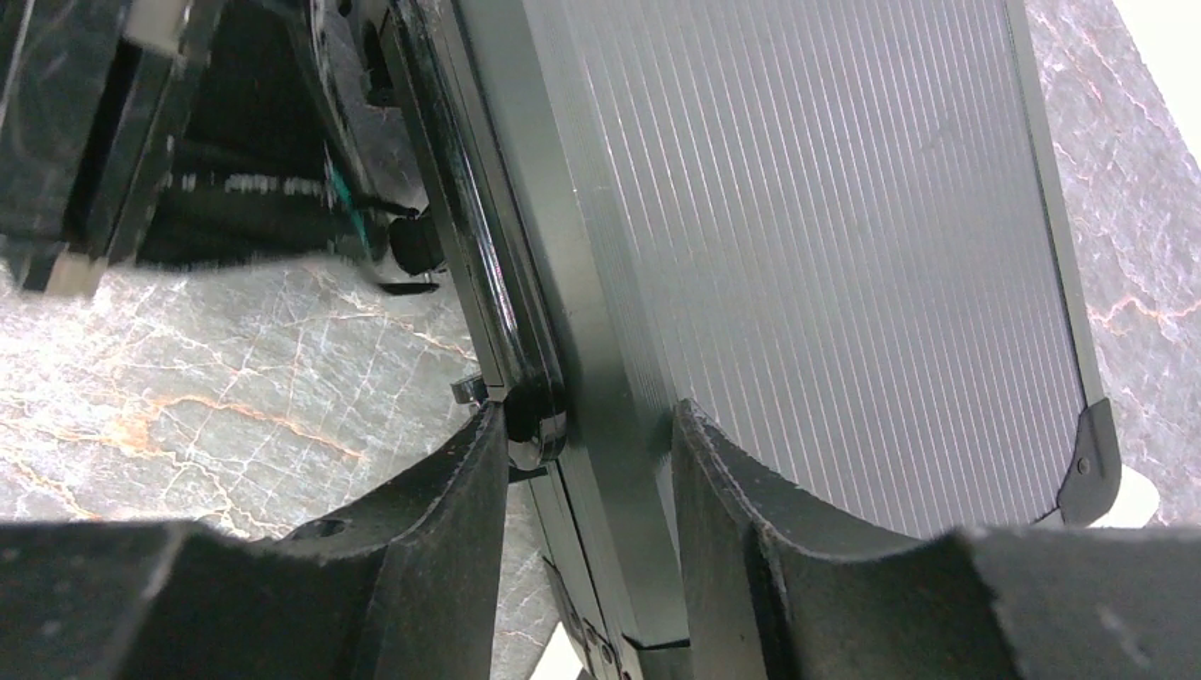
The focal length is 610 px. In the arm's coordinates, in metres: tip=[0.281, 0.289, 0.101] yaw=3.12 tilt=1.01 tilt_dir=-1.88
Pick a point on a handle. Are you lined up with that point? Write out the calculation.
Handle: pixel (496, 326)
Going straight down, the gripper lands at: (591, 410)
Offset right in the picture ≈ -0.023 m
Offset up in the picture ≈ 0.019 m
Picture right, in the arm's axes = (cos(yaw), sin(yaw)) = (cos(3.12), sin(3.12)) = (-1.000, 0.022)
Picture up, in the arm's axes = (-sin(yaw), cos(yaw)) = (-0.022, -1.000)
Move = offset right × picture right + offset up × picture up = -0.023 × (-1.000, 0.022) + 0.019 × (-0.022, -1.000) = (0.023, -0.020) m
Target = tip + move = (0.281, 0.289) + (0.023, -0.020) = (0.304, 0.269) m
Length of the move = √(0.023² + (-0.020)²) = 0.030 m
Lined up (within 0.02 m)? 0.030 ≥ 0.02, so no
